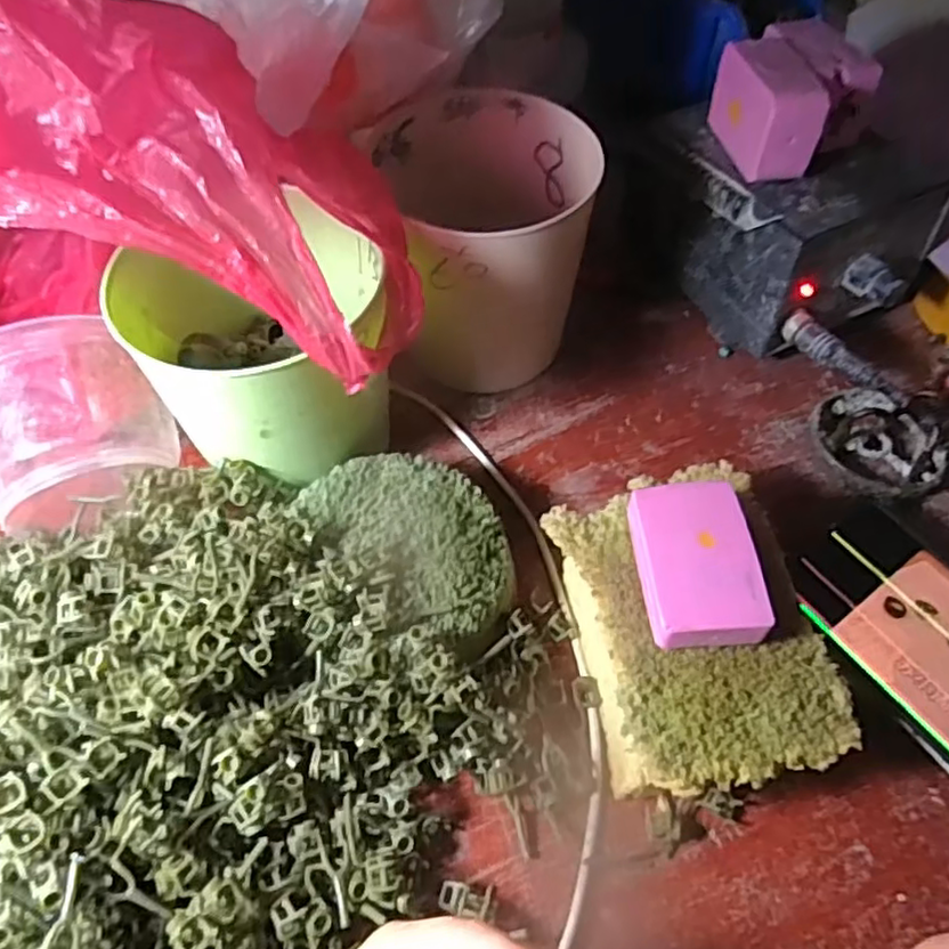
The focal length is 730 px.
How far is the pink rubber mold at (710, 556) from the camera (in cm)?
29.9
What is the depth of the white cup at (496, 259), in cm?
39.5
